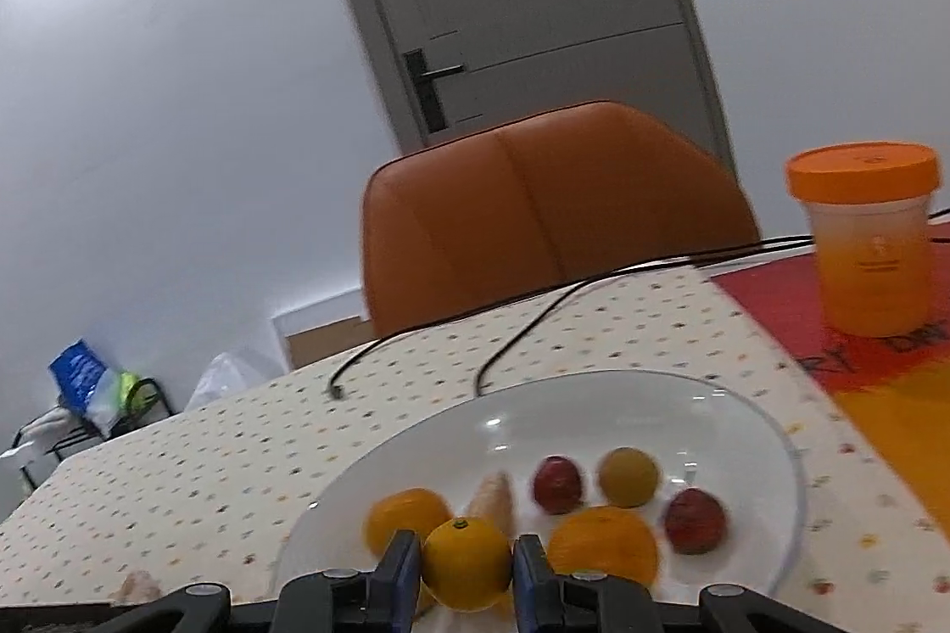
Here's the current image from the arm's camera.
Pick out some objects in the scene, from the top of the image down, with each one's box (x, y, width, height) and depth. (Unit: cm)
brown leather chair: [363, 102, 396, 235], 69.7 cm
orange lidded container: [786, 142, 156, 195], 29.1 cm
blue plastic bag: [50, 340, 82, 96], 173.4 cm
white plastic bag: [186, 348, 96, 62], 169.3 cm
green-brown round fruit: [597, 447, 64, 61], 25.6 cm
red grape: [532, 456, 52, 59], 26.7 cm

